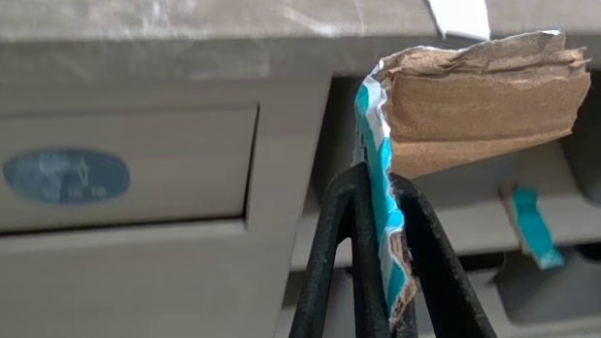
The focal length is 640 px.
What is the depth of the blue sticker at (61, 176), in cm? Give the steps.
Physical span: about 10.2 cm
Endpoints: (4, 176), (129, 176)
Span in pixels = 129 - 4 = 125 px
Depth = focal length * physical span / span in pixels = 640 * 10.2 / 125 = 52.2 cm
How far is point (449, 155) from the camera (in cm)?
13.7
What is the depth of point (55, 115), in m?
0.47
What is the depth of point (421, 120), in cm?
13.2
